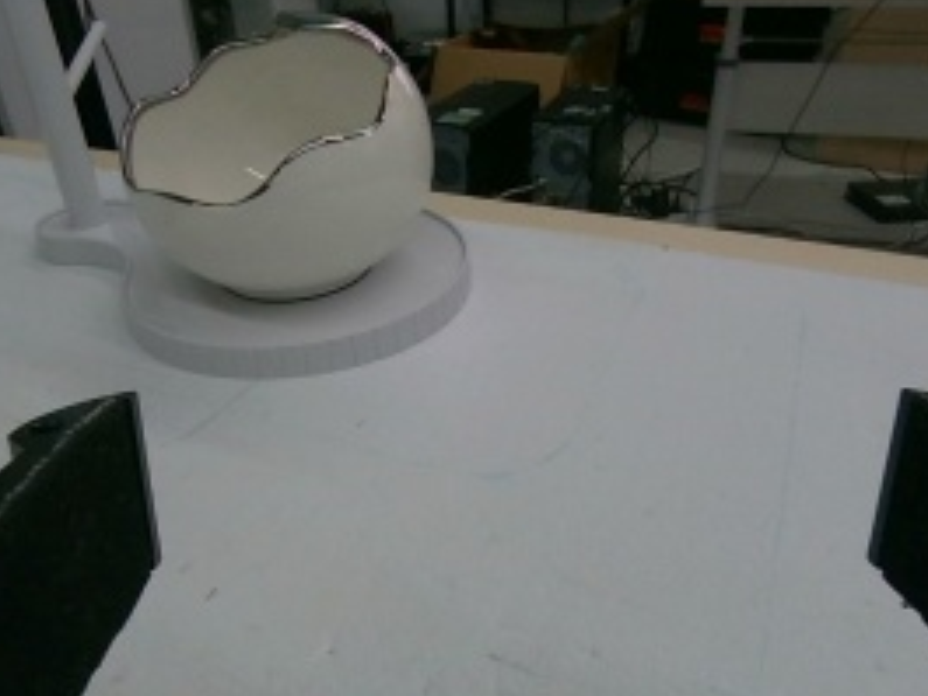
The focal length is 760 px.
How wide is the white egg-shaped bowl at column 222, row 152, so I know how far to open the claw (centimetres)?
12.3 centimeters

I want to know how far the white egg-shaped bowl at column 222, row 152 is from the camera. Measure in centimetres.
36.9 centimeters

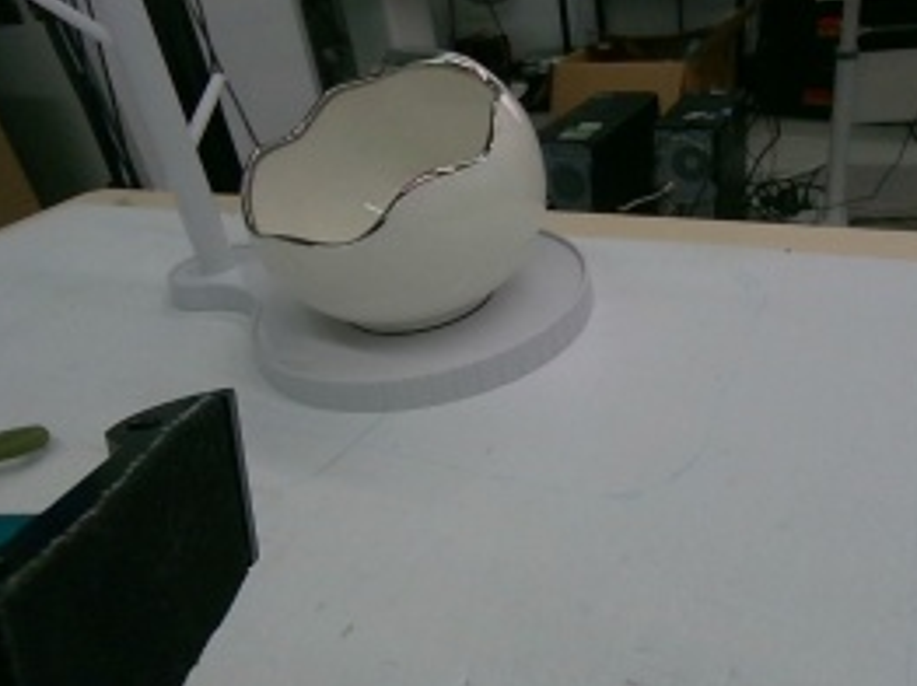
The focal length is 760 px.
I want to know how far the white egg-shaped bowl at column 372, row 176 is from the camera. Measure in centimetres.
38.3 centimeters

